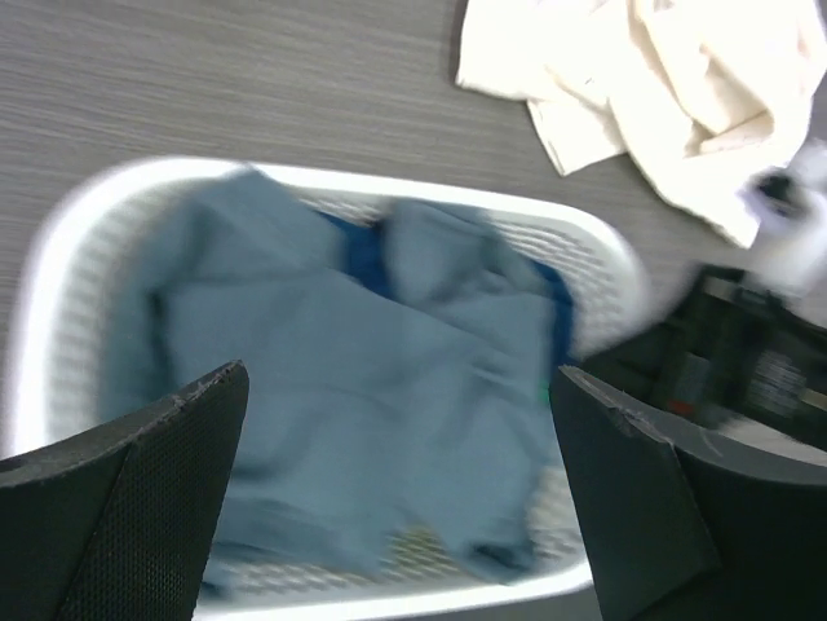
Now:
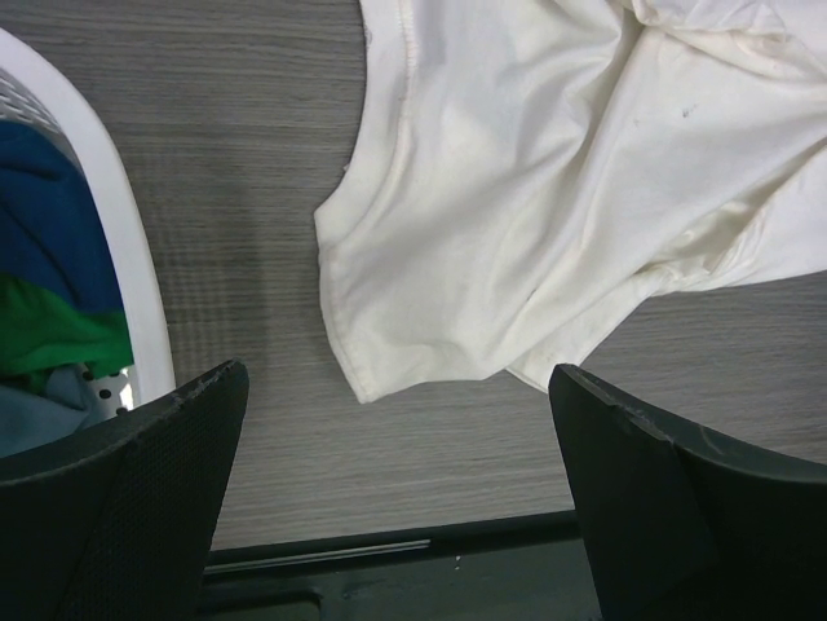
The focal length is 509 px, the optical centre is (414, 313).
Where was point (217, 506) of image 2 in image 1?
on the gripper
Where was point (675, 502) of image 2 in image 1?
on the gripper
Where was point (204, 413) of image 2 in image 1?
on the gripper
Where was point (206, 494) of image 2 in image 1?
on the gripper
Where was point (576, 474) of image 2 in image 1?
on the gripper
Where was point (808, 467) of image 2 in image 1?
on the gripper
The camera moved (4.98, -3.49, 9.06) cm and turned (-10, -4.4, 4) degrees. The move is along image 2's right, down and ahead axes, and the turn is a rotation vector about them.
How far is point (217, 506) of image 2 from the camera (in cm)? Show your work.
Same point in image 1: it moves with the camera, so can't triangulate
Depth ≈ 12.6 cm
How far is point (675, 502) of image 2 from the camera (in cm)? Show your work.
Same point in image 1: it moves with the camera, so can't triangulate
Depth ≈ 8.4 cm
